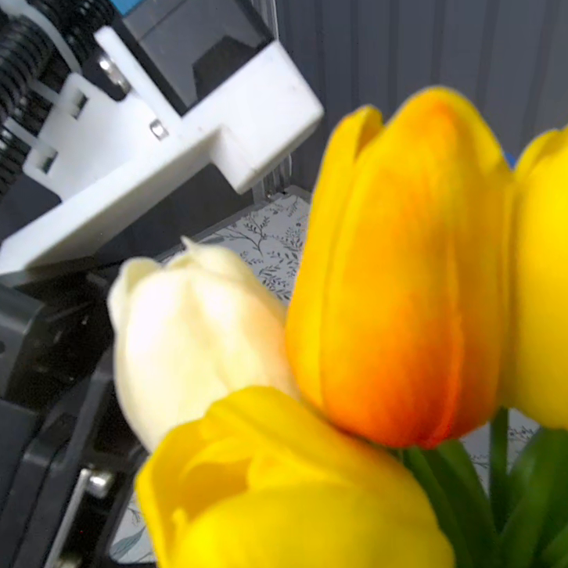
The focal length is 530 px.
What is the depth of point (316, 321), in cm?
7.5
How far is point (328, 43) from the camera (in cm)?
63.6
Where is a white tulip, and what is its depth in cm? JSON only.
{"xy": [199, 321], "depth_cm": 9.1}
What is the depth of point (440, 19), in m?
0.51
